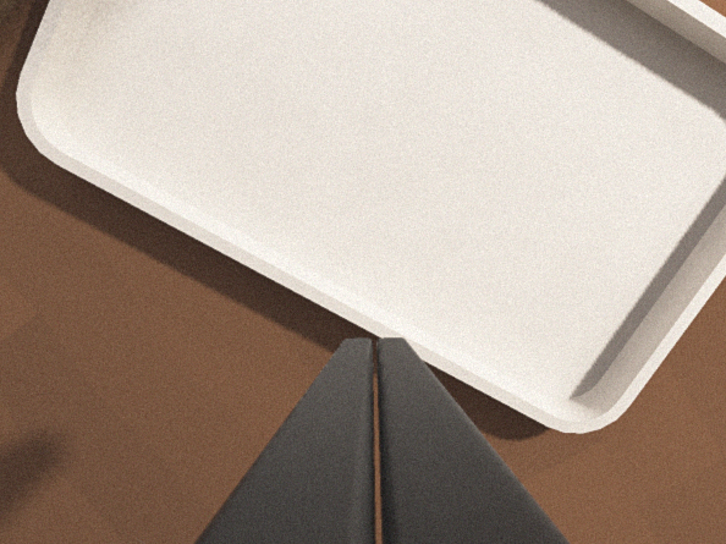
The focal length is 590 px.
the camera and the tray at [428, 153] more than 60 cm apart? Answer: No.
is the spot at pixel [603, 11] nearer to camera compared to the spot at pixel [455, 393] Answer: Yes.
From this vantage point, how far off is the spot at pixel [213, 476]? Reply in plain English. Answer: About 30.4 cm from the camera.
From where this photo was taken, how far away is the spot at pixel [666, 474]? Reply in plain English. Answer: I'd estimate 29.9 cm.
